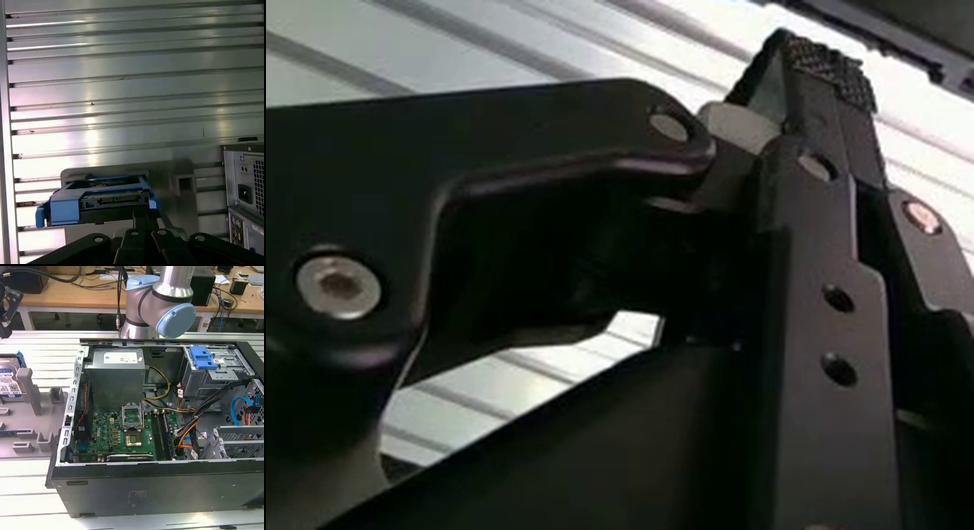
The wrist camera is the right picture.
more distant: pixel <361, 33> or pixel <325, 428> = pixel <361, 33>
camera-to-pixel <827, 89> distance (centimetres) = 14.8
measured distance pixel <361, 33> to pixel <373, 504> (centimetres) = 35.0
pixel <361, 214> to pixel <827, 89> dist (centimetres) = 8.8
